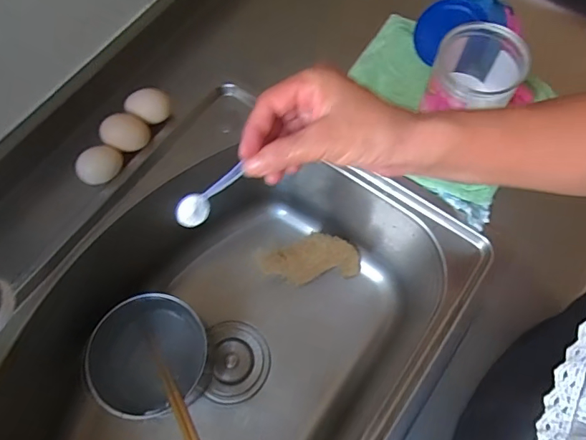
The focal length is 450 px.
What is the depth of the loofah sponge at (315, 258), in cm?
64.9
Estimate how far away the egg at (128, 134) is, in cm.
53.3
